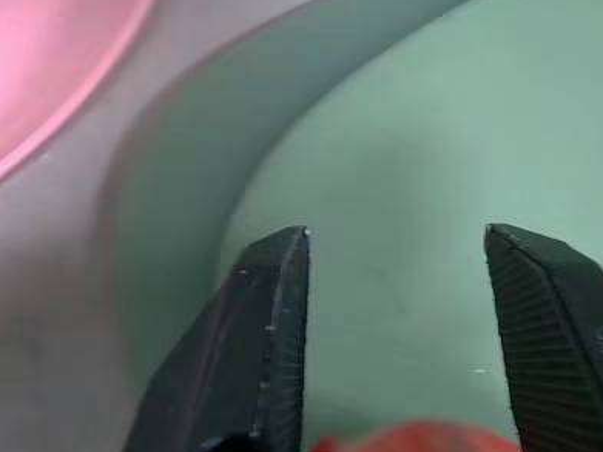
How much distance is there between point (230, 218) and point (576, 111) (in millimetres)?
92

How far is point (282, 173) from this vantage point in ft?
0.476

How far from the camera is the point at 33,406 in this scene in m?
0.137

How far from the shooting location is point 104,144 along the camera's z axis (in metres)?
0.147

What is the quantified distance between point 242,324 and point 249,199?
0.073 m

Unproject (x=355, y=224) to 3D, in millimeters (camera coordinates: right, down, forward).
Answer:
(13, 0, 143)

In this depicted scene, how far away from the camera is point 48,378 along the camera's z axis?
138 millimetres

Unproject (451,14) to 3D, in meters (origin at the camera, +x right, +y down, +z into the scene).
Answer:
(0.040, -0.056, 0.156)

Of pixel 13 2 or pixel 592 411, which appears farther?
pixel 13 2

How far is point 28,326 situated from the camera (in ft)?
0.457

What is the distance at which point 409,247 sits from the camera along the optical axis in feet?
0.466

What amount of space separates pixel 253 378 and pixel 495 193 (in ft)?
0.323

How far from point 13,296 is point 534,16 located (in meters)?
0.147

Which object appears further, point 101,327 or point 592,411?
point 101,327

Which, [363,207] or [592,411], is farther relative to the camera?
[363,207]

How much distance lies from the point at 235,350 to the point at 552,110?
118mm

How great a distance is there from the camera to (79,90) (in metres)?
0.142

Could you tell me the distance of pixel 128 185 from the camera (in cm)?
14.5

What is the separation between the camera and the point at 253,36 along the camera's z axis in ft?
0.503

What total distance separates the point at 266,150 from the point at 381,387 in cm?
6.1

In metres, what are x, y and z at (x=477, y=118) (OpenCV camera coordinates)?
(0.045, -0.027, 0.150)
